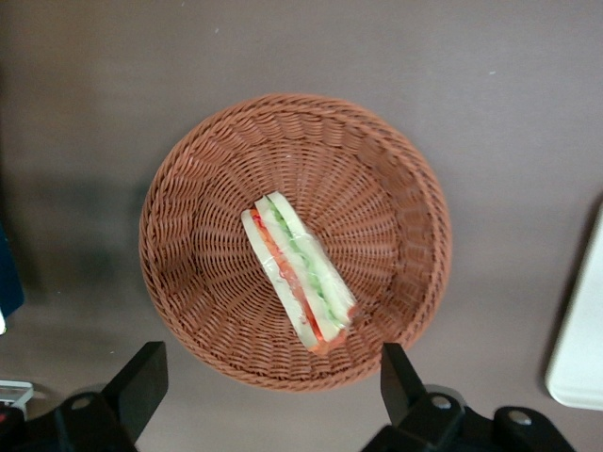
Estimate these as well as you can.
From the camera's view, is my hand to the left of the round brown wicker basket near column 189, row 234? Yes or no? No
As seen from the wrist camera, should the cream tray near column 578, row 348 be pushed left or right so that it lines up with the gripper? left
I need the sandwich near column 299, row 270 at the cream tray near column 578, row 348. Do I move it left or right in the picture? right
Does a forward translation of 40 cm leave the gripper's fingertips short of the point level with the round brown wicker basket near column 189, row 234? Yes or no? No
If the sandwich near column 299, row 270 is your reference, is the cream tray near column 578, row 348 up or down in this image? down
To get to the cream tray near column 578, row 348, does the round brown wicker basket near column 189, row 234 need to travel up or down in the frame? down
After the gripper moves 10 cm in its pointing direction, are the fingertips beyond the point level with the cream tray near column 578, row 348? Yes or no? No
